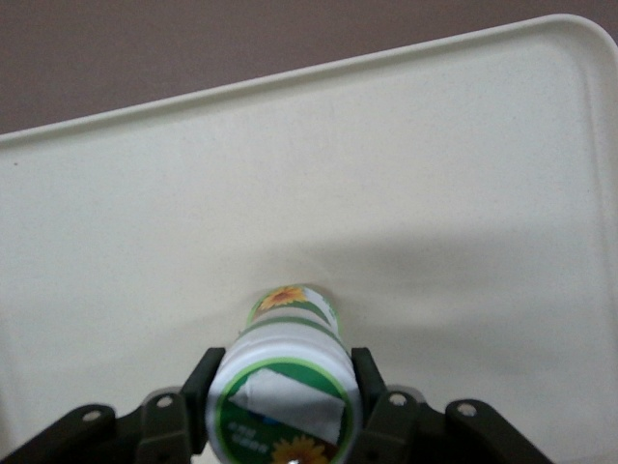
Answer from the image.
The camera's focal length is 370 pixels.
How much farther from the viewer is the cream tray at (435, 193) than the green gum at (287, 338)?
Roughly 8.2 centimetres farther from the camera.
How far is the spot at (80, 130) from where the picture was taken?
20.5 centimetres.
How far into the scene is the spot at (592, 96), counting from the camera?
The camera is 20.1 centimetres from the spot at (592, 96).
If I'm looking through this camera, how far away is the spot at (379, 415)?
Estimated at 9.7 centimetres.
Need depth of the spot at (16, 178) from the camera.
Close to 20.9 centimetres.
